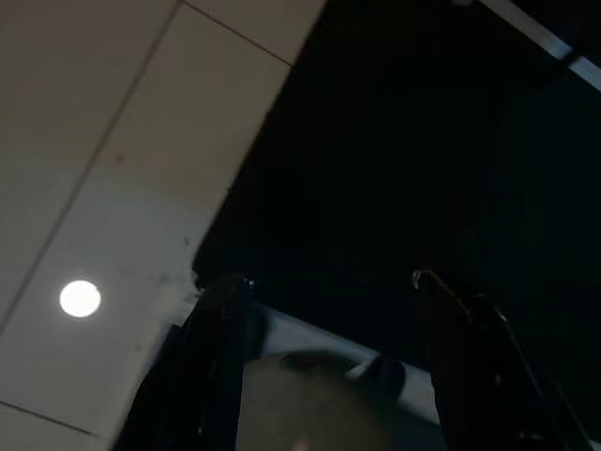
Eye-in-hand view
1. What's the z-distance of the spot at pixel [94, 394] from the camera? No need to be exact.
23in from the camera.
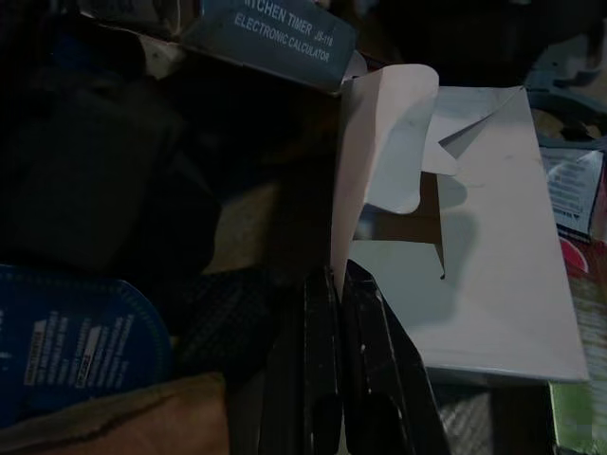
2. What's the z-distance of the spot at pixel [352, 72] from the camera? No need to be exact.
5in from the camera.
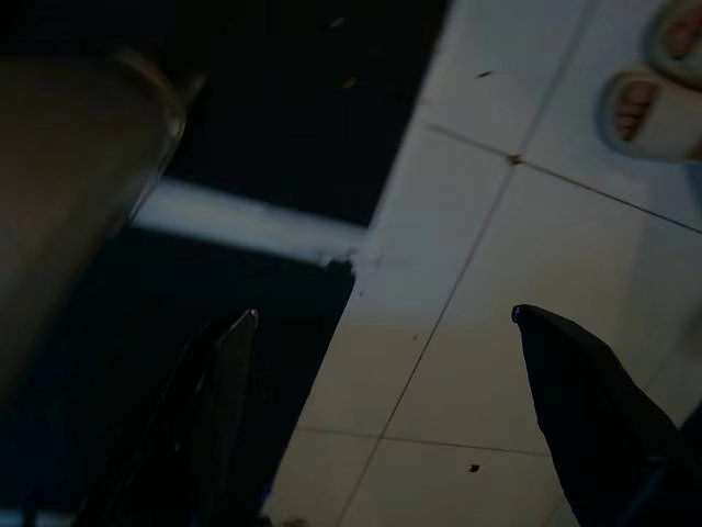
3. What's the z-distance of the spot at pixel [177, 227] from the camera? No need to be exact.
23in from the camera.
